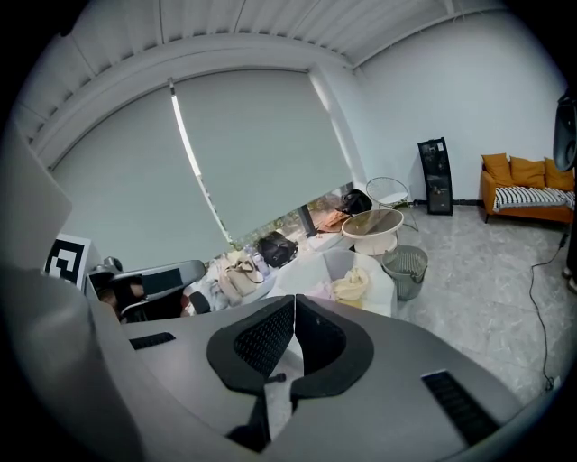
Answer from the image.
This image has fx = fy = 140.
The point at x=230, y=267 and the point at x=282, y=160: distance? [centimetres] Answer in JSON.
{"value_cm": 112.6}
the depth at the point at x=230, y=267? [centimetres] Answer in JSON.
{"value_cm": 107.3}
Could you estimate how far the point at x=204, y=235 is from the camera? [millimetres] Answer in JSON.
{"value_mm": 1001}
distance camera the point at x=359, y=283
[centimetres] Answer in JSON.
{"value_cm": 84.9}
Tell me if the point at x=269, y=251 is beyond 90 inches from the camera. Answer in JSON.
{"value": false}
